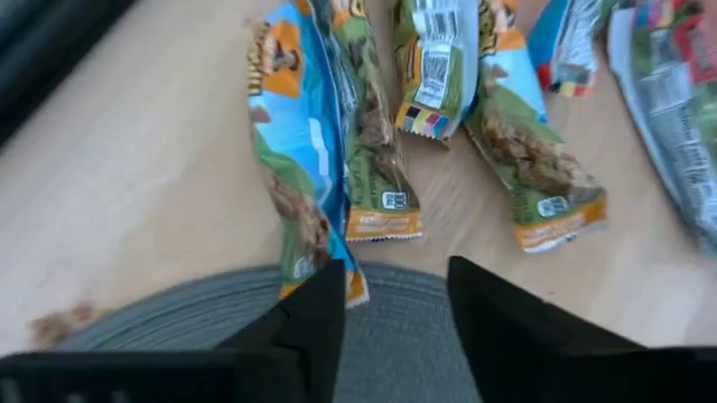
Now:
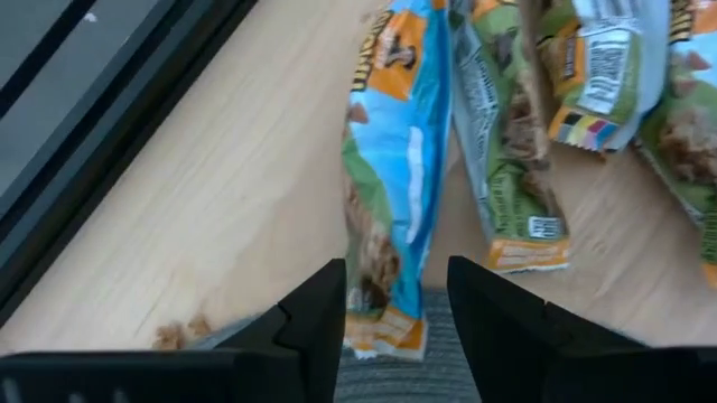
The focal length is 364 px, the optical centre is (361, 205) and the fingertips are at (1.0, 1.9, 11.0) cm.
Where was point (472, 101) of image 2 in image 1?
[339, 97]
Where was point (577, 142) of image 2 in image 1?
[419, 131]
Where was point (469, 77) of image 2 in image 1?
[337, 77]
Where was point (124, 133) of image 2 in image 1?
out of view
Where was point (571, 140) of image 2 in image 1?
[415, 129]
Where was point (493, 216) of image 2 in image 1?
[351, 192]
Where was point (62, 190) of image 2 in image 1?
out of view
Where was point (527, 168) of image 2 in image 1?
[377, 151]
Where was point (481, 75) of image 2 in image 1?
[345, 75]
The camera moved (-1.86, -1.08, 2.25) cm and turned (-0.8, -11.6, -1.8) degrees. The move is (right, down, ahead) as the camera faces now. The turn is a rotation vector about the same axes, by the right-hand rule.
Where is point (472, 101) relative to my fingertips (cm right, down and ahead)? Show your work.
Match in image 1: (339, 97)
Lens distortion: small
Corrected for the turn = (339, 97) rotated by (0.8, 11.6, 1.8) degrees = (417, 91)
Disparity in x = 417 - 472 = -55 px
Pixels from centre = 417 - 361 = 56 px
Depth = (focal length * move right - pixels from centre * move ahead) / disparity = (364 * (-1.86) - 56 * 2.25) / (-55) = (-677.04 - 126) / (-55) = -803.04 / (-55) = 14.6 cm
Right of the camera = (x - centre x) * depth / focal length = (472 - 361) * 14.6 / 364 = 4.5 cm
Down from the camera = (y - centre y) * depth / focal length = (101 - 205) * 14.6 / 364 = -4.2 cm
From the fingertips = (right, down, depth) - fingertips = (4.5, -4.2, 14.6) - (1.0, 1.9, 11.0) = (3.5, -6.1, 3.6) cm
Is that point where the fingertips would close? no
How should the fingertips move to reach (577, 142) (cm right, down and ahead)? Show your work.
Match in image 1: (419, 131)
Lens distortion: small
Corrected for the turn = (419, 131) rotated by (0.8, 11.6, 1.8) degrees = (501, 125)
Disparity in x = 501 - 577 = -76 px
Pixels from centre = 501 - 361 = 140 px
Depth = (focal length * move right - pixels from centre * move ahead) / disparity = (364 * (-1.86) - 140 * 2.25) / (-76) = (-677.04 - 315) / (-76) = -992.04 / (-76) = 13.1 cm
Right of the camera = (x - centre x) * depth / focal length = (577 - 361) * 13.1 / 364 = 7.8 cm
Down from the camera = (y - centre y) * depth / focal length = (142 - 205) * 13.1 / 364 = -2.3 cm
From the fingertips = (right, down, depth) - fingertips = (7.8, -2.3, 13.1) - (1.0, 1.9, 11.0) = (6.8, -4.2, 2.1) cm
Is that point where the fingertips would close? no
